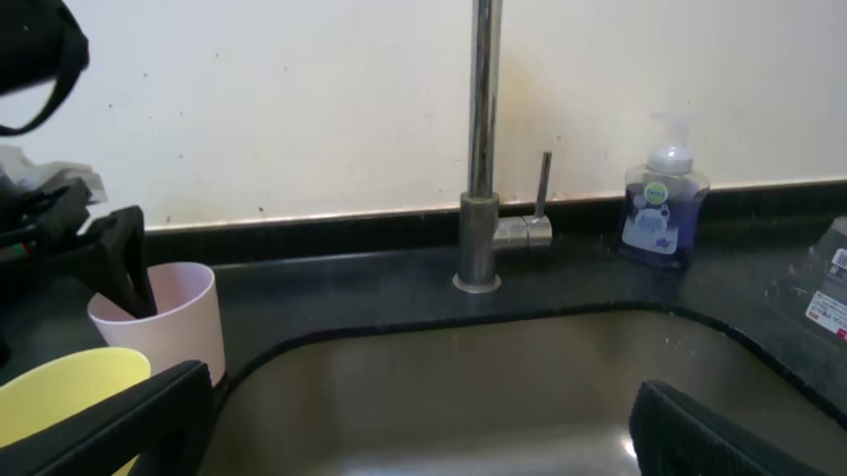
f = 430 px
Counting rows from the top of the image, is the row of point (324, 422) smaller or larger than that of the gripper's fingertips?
The row number is larger for point (324, 422).

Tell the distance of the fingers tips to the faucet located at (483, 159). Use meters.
It's 0.27 meters.

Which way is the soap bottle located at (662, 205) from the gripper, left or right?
It's right for the soap bottle located at (662, 205).

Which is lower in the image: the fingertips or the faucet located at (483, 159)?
The fingertips are lower in the image.

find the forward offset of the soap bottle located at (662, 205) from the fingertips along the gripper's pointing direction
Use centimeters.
Estimated 28 centimeters.

